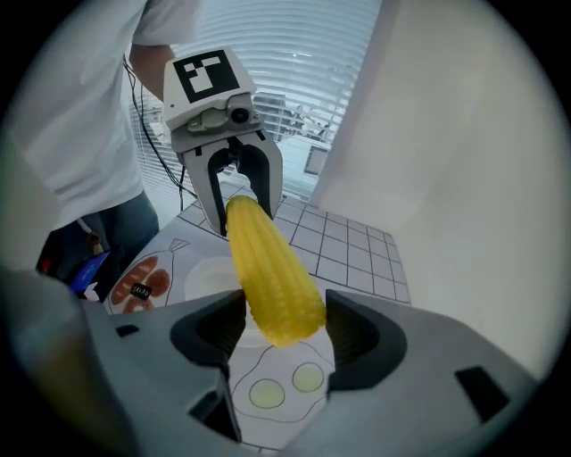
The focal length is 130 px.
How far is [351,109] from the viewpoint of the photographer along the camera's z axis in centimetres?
21.6

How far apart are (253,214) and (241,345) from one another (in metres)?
0.181

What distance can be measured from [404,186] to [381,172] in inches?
3.27

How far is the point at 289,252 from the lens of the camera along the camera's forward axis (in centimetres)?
10.0

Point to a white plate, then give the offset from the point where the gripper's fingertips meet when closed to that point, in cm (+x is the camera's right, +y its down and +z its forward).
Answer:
[207,279], offset (-12.3, 3.5, 9.1)

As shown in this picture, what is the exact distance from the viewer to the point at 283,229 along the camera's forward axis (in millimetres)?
313

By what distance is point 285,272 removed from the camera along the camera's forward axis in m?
0.085

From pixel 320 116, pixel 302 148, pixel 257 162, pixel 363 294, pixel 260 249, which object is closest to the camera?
pixel 260 249

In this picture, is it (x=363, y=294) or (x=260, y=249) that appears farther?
(x=363, y=294)

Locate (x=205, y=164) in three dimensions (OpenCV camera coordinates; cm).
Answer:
(-8.0, -6.2, 11.6)

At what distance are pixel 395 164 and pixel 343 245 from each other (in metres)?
0.242

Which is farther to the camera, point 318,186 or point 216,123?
point 318,186

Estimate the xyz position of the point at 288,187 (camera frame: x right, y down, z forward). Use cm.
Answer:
(1.0, -12.8, 43.4)

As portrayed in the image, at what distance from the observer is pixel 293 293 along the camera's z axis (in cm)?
7.5

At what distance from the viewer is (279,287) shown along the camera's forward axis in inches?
3.05

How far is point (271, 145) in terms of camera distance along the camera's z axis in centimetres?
14.6

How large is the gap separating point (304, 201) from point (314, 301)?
366mm

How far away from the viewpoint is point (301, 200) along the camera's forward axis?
0.416 m
